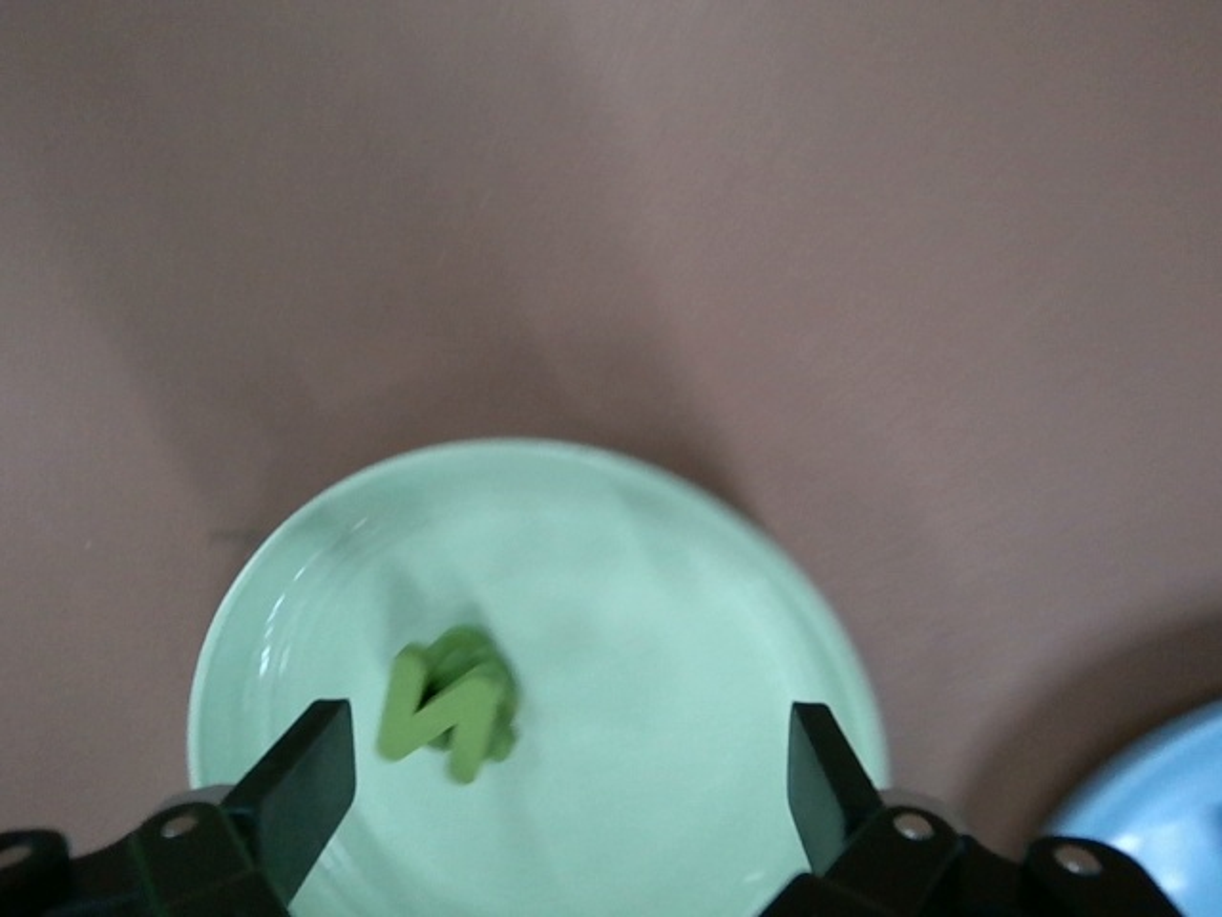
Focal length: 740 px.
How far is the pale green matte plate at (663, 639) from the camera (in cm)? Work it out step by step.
Real span ≈ 18.5 cm
Edge pixels: (195, 678), (863, 678)
Span in the image = 863 − 195 = 668 px
Depth = focal length × real span / span in the image = 740 × 18.5 / 668 = 20.5 cm
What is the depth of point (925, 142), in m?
0.195
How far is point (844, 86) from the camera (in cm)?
19.5
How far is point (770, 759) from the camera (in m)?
0.219
